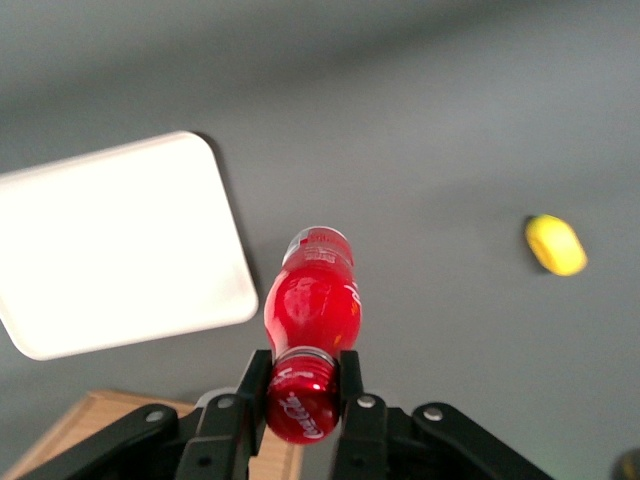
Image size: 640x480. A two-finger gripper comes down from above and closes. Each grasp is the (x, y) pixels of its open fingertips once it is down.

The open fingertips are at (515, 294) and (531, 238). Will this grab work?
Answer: No

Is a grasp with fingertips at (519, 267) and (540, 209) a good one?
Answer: No

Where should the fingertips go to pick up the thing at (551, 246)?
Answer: [[541, 271], [563, 214]]

